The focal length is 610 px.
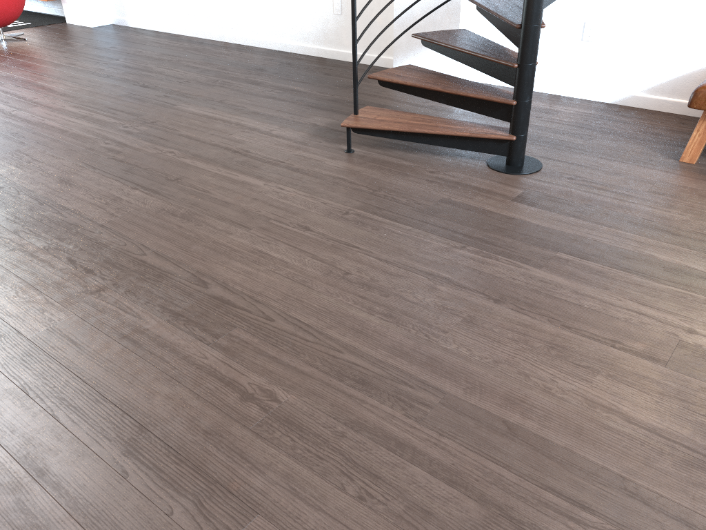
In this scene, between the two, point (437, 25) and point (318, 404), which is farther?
point (437, 25)

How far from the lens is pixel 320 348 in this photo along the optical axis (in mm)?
2066

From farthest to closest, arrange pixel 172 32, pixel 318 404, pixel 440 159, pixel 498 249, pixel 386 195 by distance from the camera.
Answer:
pixel 172 32 → pixel 440 159 → pixel 386 195 → pixel 498 249 → pixel 318 404

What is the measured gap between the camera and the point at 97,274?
2516 millimetres

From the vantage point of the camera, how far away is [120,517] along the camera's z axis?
151 centimetres

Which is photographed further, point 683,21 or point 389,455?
point 683,21

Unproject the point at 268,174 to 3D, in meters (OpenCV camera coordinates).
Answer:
(-0.47, -0.50, 3.39)

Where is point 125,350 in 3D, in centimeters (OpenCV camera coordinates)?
(-77, 29, 208)

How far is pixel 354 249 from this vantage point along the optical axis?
2.64m

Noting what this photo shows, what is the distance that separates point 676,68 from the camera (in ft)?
13.2

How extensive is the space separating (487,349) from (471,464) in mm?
498

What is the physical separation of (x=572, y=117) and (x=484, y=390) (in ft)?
9.32

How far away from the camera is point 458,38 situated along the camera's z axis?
12.2 feet

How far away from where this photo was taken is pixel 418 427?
1747 mm

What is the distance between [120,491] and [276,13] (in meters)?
5.39

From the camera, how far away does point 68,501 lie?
5.11 ft

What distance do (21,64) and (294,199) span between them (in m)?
4.36

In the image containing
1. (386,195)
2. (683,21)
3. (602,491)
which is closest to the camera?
(602,491)

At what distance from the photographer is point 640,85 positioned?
13.8ft

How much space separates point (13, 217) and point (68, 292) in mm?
872

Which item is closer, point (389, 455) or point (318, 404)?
point (389, 455)

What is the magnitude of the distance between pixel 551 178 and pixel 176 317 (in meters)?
2.08

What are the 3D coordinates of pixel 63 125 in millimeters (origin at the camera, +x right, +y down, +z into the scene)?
(-2005, -961, 4228)
